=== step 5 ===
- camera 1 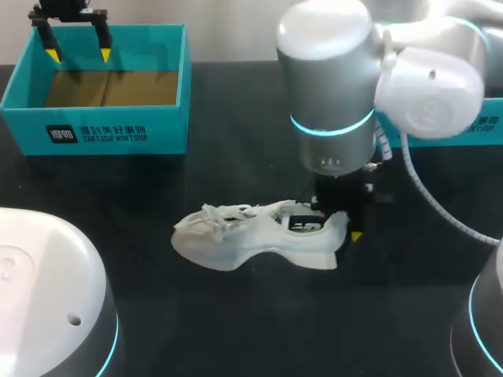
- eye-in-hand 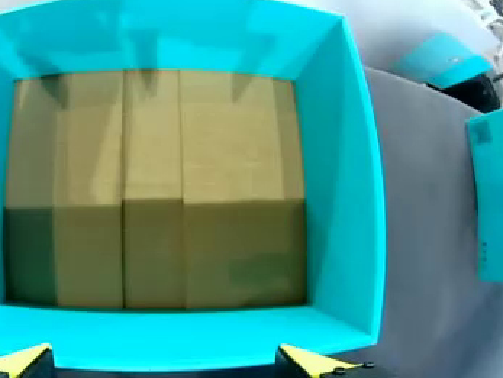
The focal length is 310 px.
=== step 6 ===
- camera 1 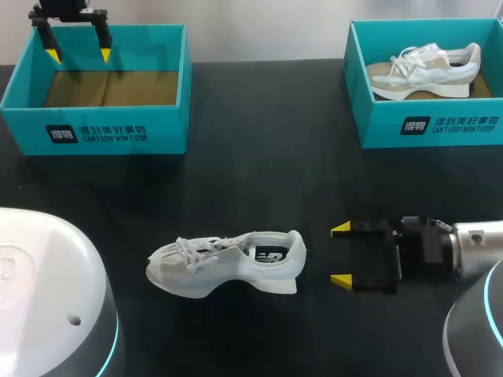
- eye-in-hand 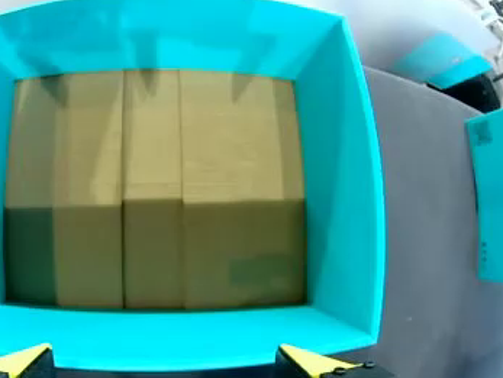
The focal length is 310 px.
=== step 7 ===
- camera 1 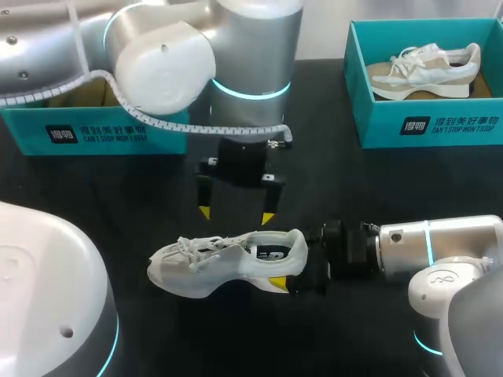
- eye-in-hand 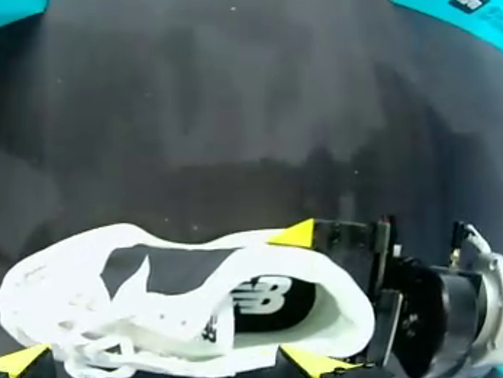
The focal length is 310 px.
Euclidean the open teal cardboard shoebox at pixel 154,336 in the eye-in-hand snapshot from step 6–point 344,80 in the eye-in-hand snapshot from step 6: 11.3 in.
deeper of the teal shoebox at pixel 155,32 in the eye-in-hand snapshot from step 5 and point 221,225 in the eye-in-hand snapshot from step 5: Point 221,225 in the eye-in-hand snapshot from step 5.
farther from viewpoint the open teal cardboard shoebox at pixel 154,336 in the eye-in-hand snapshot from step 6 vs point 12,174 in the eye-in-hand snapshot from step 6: Point 12,174 in the eye-in-hand snapshot from step 6.
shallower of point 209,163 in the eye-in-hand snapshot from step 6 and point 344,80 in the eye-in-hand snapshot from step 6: Point 344,80 in the eye-in-hand snapshot from step 6.
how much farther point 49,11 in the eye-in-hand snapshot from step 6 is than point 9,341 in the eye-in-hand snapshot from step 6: 1.6 in.
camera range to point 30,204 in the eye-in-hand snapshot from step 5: 10.8 in.
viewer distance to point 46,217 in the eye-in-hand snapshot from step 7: 9.2 in.
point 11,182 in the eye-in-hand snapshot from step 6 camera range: 10.7 in.
